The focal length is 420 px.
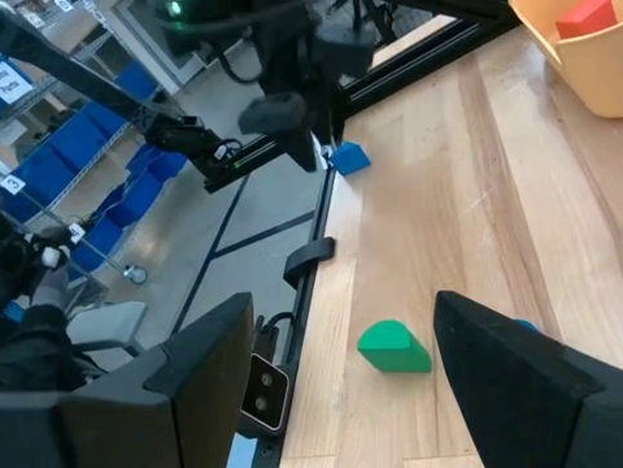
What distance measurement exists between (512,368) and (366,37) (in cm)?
36.0

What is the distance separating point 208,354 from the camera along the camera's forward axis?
2.76 inches

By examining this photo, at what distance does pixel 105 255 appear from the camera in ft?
9.032

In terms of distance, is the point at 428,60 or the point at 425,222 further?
the point at 428,60

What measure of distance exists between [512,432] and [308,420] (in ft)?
0.786

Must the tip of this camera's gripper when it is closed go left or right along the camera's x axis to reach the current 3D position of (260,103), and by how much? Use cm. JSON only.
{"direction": "left", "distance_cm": 5.2}

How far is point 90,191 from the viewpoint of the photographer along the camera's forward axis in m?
2.902

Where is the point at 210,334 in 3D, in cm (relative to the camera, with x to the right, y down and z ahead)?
(-1.9, 1.9, 7.8)

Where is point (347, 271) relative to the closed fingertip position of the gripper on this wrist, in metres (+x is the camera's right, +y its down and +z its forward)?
(0.023, 0.014, 0.264)

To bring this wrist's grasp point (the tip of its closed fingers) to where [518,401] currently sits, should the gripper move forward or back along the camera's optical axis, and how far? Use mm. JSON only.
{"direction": "back", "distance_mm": 38}

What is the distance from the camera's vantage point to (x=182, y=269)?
2587 millimetres

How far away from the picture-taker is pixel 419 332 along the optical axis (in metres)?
0.284

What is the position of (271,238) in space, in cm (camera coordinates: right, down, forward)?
(-20.5, 2.4, 215.7)

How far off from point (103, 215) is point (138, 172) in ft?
1.599

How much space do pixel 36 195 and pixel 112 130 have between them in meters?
0.715

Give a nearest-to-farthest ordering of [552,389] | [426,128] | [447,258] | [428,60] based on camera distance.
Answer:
1. [552,389]
2. [447,258]
3. [426,128]
4. [428,60]

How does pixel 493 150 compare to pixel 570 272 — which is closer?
pixel 570 272

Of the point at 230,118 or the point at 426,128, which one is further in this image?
the point at 230,118

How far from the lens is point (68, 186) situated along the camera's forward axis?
2.608 metres

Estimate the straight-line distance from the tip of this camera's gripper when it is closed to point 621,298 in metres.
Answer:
0.194

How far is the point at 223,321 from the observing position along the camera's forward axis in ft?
0.276

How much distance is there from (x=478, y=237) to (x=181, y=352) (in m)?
0.281

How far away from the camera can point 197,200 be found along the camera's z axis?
10.858 feet

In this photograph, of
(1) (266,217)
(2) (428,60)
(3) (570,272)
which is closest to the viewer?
(3) (570,272)

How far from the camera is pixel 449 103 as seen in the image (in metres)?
0.460

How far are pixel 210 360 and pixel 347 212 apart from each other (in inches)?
14.67

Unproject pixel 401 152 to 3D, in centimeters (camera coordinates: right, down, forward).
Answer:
(9.6, -8.6, 45.1)
